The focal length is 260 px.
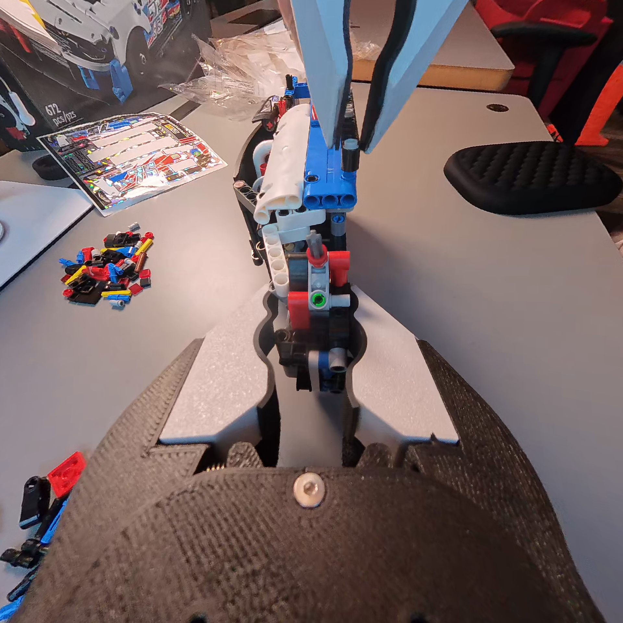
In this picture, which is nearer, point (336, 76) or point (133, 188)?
point (336, 76)

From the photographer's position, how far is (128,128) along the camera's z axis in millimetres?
364

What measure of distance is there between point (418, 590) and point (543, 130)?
60.1 cm

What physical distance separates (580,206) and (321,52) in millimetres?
363

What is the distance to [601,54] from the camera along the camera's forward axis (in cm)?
73.1

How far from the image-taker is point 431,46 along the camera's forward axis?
0.275 feet

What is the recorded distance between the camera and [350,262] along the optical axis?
9.77 inches

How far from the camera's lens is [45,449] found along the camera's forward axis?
0.515ft

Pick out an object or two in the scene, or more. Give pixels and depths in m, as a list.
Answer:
- part-built lego car model (328, 189): 0.112 m
- grey table (472, 303): 0.221 m
- sticker sheet (135, 158): 0.329 m
- black armrest (532, 175): 0.299 m

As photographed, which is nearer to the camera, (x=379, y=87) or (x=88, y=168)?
(x=379, y=87)

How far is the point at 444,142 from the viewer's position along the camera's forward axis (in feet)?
1.27

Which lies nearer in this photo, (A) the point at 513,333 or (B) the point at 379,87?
(B) the point at 379,87

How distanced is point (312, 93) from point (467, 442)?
0.394 ft

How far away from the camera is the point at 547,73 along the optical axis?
71.5 centimetres

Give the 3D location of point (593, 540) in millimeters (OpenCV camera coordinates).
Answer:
(145, 117, 134)

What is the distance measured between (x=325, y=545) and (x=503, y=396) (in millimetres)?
184

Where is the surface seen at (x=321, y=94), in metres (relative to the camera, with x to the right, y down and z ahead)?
(0.004, -0.077, 0.093)

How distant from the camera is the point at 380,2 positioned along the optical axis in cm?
92.4
